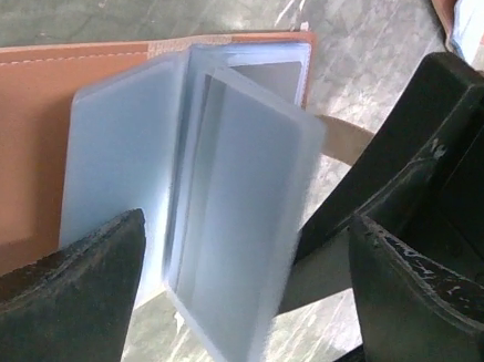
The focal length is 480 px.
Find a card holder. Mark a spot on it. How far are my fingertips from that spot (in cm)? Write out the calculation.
Where the fingertips would meet: at (244, 222), depth ≈ 14.9 cm
Card holder: at (195, 141), depth ≈ 14.9 cm
Forward = object depth − fingertip depth = 14.9 − 14.9 = 0.0 cm
Right of the fingertips ≈ -1.5 cm
Down from the fingertips ≈ -2.5 cm
Distance = √(forward² + right² + down²) = √(0.0² + (-1.5)² + (-2.5)²) = 2.9 cm
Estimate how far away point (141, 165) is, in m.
0.144
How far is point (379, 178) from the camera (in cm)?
15.9
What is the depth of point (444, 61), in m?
0.151
